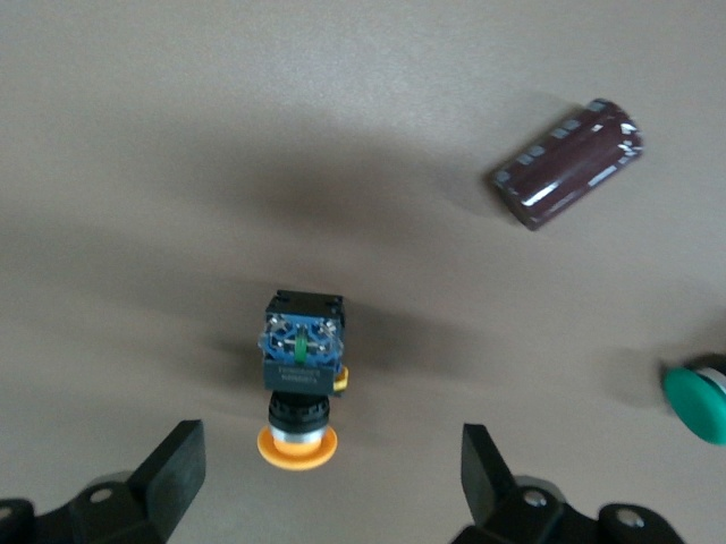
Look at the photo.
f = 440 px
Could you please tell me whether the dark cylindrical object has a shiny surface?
Yes, it does.
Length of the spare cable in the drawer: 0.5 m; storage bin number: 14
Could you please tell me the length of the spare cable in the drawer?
The spare cable in the drawer is 0.5 m long.
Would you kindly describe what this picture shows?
A black two-fingered gripper is above a plain light surface holding a push-button switch with a yellow-orange cap, a shiny dark maroon cylinder and a partly visible object with a green round cap.
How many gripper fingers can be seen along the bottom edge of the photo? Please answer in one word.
Two
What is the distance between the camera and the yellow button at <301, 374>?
195 mm
